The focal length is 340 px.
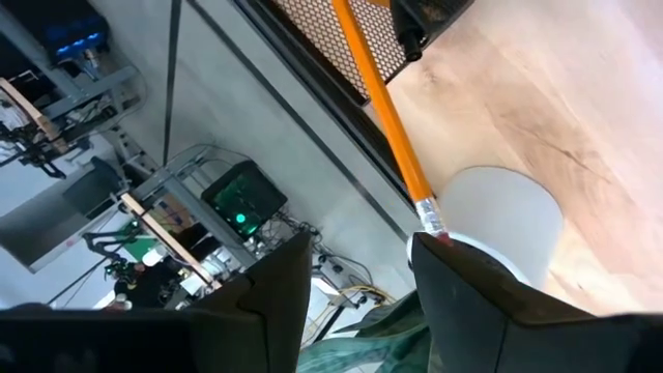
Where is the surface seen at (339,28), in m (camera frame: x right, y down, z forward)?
(0.005, -0.127, 0.262)

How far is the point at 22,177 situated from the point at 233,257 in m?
2.752

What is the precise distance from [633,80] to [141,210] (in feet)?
8.937

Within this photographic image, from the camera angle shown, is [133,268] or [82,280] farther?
[82,280]

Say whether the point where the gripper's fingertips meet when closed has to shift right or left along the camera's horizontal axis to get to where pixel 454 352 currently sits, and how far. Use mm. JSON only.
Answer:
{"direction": "right", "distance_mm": 18}

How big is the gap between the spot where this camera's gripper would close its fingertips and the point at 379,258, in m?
2.404

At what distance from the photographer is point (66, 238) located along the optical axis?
376.9 centimetres

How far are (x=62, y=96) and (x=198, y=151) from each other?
1230 mm

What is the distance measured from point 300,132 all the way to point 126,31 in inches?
71.32

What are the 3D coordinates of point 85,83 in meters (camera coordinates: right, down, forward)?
(-2.238, -0.966, 3.000)

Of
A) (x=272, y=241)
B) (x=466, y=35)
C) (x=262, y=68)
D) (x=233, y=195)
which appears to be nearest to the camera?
(x=466, y=35)

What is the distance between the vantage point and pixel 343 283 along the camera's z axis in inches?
120.59

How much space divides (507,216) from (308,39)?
213 millimetres

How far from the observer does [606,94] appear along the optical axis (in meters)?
0.182

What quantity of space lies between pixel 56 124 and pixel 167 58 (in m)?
1.276

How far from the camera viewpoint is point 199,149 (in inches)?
118.95

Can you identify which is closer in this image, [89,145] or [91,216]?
[91,216]

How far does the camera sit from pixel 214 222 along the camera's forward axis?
8.301 ft

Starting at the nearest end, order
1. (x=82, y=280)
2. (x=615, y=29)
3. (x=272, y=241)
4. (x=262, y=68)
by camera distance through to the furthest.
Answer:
1. (x=615, y=29)
2. (x=262, y=68)
3. (x=272, y=241)
4. (x=82, y=280)

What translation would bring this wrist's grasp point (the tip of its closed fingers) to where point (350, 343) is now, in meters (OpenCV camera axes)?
(0.000, 0.071, 0.087)

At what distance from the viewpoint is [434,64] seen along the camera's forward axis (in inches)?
9.19

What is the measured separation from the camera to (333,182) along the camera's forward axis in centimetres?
215.9

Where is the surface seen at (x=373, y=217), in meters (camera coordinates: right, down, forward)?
(0.255, 0.170, 2.138)

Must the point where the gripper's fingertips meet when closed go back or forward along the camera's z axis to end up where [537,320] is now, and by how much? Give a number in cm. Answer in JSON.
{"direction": "back", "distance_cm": 5.5}

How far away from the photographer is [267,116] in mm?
2123

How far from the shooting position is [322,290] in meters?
3.196
